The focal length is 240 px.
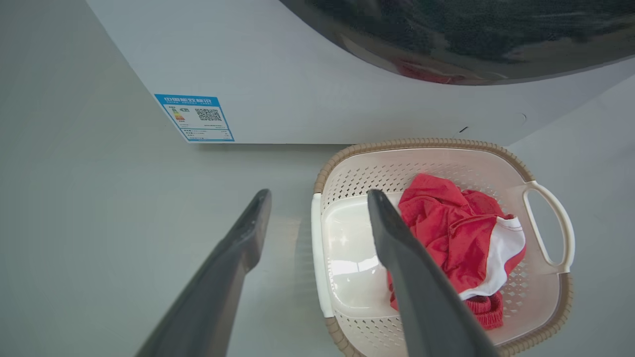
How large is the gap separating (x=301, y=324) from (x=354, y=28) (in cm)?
36.0

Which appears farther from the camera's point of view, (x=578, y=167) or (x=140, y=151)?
(x=578, y=167)

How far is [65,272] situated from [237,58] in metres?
0.361

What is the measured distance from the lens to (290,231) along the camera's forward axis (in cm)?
37.8

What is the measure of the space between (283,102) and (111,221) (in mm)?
298

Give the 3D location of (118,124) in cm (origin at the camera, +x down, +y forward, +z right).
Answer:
(-10.5, 37.8, -32.3)

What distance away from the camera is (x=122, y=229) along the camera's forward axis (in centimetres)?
33.5

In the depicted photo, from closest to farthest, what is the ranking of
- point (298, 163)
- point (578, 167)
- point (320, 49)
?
point (320, 49) < point (298, 163) < point (578, 167)

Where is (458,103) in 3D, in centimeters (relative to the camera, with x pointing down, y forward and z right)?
(-12.0, 33.2, 19.5)

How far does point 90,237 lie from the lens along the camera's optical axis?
1.061 feet

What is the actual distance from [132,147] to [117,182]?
60 mm

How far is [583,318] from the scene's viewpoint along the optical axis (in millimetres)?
435

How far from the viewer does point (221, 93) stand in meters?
0.273

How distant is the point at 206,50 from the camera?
219mm

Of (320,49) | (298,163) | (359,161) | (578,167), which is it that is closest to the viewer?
(320,49)

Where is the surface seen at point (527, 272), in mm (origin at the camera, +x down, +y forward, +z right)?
(103, 289, 259)

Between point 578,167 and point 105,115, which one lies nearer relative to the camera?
point 105,115

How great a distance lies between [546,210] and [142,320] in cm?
75.7

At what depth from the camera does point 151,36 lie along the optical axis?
20.0 centimetres

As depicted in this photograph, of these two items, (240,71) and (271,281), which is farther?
(271,281)

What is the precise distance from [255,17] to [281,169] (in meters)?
0.239

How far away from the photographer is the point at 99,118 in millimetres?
375

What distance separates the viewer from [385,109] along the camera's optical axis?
0.336 m
